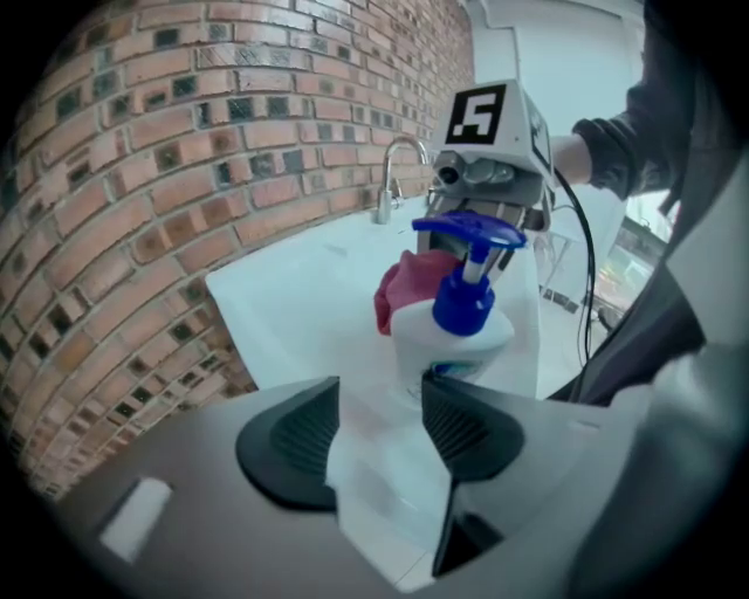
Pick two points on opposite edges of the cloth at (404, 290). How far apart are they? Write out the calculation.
Real size ≈ 7.6 cm
Endpoints: (377, 323), (439, 250)
Apparent size = √((439 - 377)² + (323 - 250)²) = 96 px
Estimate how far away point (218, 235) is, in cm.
26.4
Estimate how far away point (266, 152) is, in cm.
26.1
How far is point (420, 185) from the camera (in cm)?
76.3
